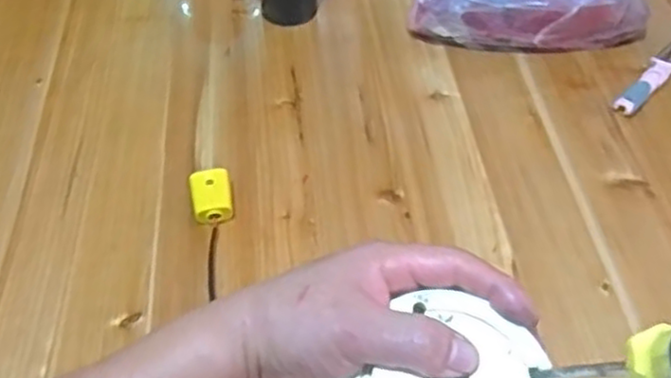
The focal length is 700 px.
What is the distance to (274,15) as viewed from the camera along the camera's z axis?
0.725 metres

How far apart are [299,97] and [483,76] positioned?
0.180 m

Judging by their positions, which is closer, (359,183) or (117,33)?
(359,183)

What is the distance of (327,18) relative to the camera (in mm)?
748

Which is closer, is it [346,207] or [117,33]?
[346,207]

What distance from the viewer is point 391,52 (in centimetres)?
70.6

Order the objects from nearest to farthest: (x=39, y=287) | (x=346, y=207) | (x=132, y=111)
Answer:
(x=39, y=287) < (x=346, y=207) < (x=132, y=111)

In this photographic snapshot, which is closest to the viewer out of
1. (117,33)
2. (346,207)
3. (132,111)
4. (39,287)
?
(39,287)

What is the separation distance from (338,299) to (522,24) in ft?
1.393

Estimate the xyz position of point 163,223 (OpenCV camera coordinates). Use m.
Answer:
(-0.141, 0.028, 0.564)

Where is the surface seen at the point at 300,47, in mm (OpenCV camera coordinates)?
(-36, -146, 715)

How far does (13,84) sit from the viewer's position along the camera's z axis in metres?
0.666

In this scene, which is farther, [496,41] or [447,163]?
[496,41]

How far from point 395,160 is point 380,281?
26.3cm

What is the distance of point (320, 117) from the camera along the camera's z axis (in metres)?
0.645

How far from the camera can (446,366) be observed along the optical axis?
1.096 ft

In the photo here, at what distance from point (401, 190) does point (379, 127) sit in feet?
0.248

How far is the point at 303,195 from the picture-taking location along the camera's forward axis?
58.8 cm

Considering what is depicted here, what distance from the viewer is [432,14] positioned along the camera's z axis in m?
0.684

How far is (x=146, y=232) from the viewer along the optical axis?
560 millimetres

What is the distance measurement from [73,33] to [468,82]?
16.35 inches

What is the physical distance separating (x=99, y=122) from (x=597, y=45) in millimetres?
488

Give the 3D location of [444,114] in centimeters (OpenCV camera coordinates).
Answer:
(10.0, -7.0, 65.3)
